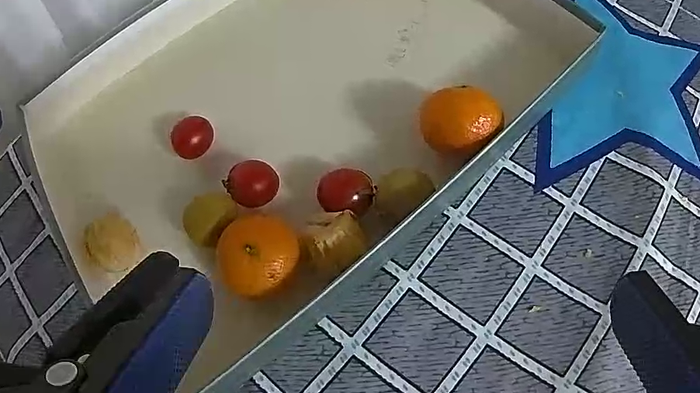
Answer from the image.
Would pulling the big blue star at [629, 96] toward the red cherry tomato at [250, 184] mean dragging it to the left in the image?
yes

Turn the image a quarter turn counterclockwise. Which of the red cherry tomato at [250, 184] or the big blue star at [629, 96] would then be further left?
the big blue star

